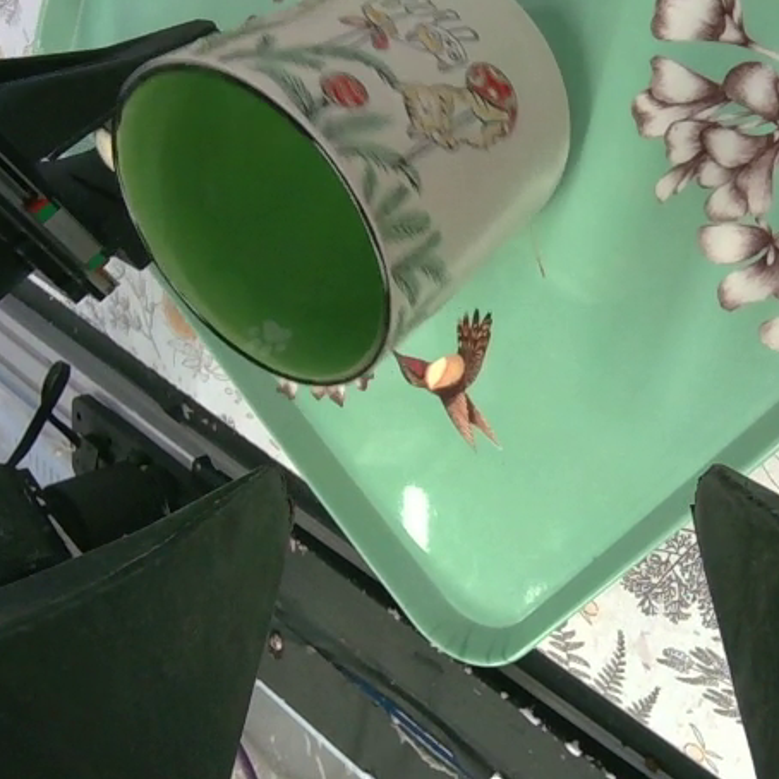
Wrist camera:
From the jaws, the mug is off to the left as seen in the photo.
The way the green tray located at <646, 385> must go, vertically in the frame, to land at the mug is up.
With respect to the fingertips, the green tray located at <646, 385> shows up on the right side of the frame.
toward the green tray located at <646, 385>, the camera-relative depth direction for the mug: farther
